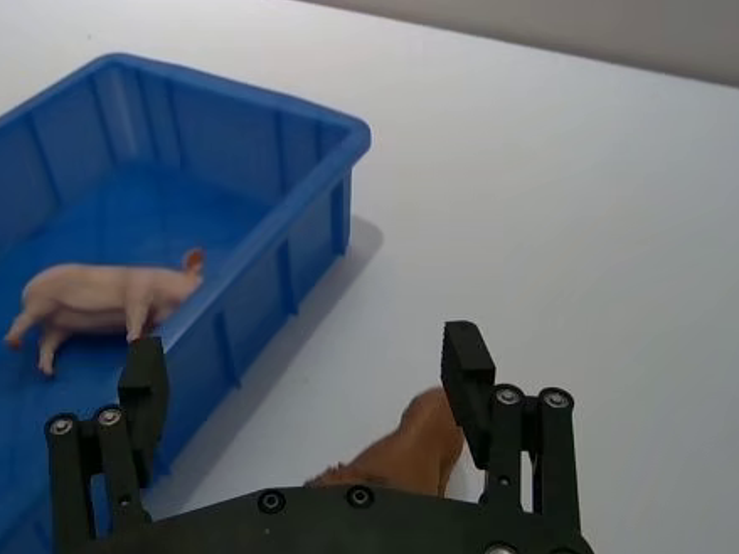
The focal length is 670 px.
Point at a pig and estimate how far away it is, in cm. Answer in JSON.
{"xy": [73, 297], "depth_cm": 30.2}
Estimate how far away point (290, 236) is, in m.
0.287
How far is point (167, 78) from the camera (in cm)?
37.3
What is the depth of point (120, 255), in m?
0.363
